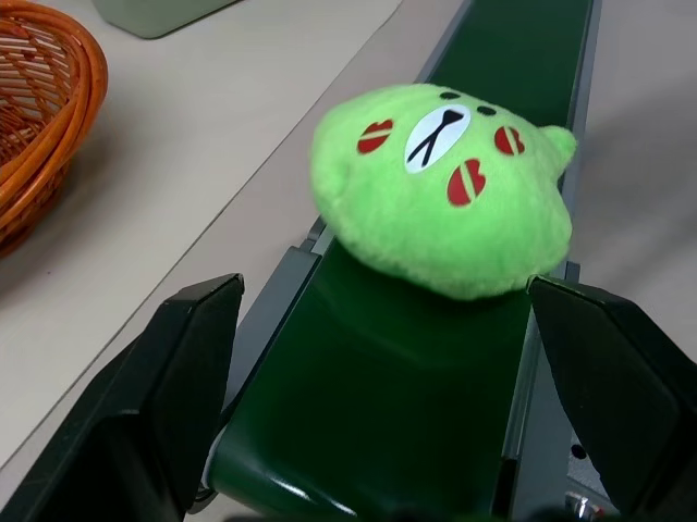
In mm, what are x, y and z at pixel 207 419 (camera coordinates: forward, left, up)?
(79, 26, -29)

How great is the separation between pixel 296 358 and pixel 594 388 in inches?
3.29

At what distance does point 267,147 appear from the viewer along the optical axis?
30.0cm

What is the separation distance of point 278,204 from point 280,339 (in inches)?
5.53

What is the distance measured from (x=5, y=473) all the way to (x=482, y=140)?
229 mm

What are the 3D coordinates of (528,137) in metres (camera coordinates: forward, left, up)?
(0.139, -0.058, 0.041)

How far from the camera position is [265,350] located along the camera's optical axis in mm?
135

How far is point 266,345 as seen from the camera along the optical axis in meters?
0.14

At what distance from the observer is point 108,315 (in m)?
0.22

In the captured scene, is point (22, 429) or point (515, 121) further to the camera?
point (22, 429)

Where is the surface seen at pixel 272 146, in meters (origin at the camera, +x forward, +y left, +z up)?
(0.300, 0.053, 0.081)

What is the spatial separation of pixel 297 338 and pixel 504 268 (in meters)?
0.07

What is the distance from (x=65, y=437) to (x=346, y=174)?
0.364ft

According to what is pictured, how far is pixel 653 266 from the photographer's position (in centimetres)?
22.2

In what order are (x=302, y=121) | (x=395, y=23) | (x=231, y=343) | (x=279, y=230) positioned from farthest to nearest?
(x=395, y=23), (x=302, y=121), (x=279, y=230), (x=231, y=343)

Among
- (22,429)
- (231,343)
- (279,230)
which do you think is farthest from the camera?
(279,230)

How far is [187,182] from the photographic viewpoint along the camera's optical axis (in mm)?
281

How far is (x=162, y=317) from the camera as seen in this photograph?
0.241 ft

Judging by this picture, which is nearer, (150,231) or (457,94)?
(457,94)

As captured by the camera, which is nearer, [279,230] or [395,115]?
[395,115]

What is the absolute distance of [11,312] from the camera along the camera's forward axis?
22.3cm

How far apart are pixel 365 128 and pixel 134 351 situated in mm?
109

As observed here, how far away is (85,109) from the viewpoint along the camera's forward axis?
0.724ft
